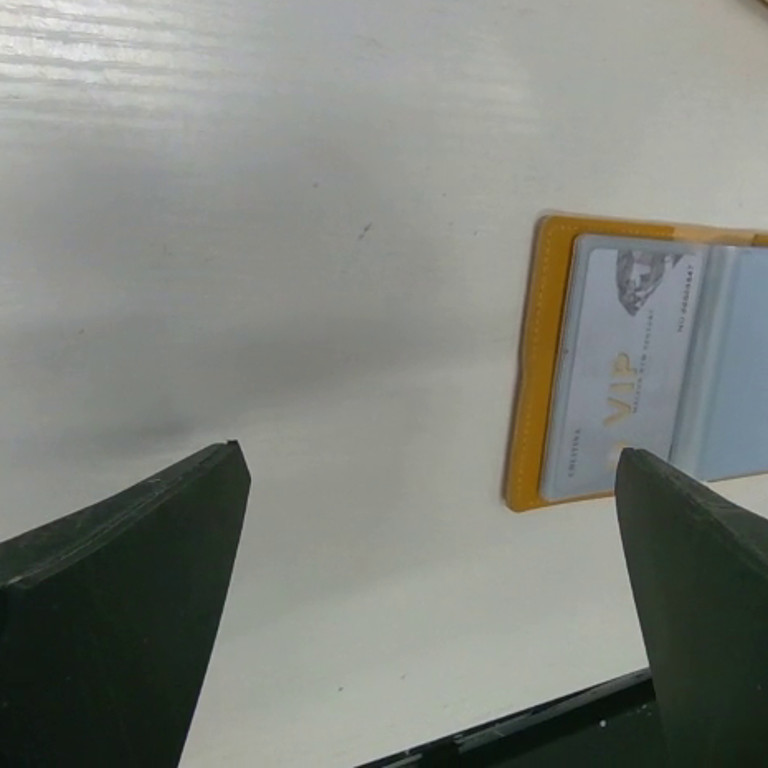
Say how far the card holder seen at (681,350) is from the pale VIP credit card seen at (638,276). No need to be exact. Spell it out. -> Four centimetres.
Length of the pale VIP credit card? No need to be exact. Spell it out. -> Nine centimetres.
